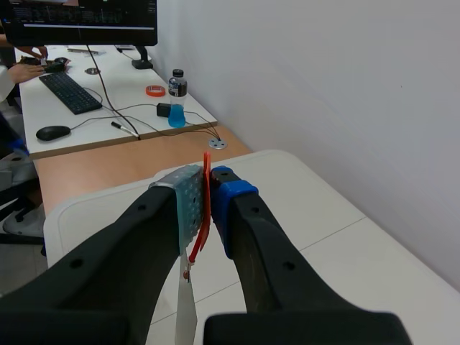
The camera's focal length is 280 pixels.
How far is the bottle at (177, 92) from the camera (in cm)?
108.1
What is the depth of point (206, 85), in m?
1.245
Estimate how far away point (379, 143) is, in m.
0.656
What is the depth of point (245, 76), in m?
1.005
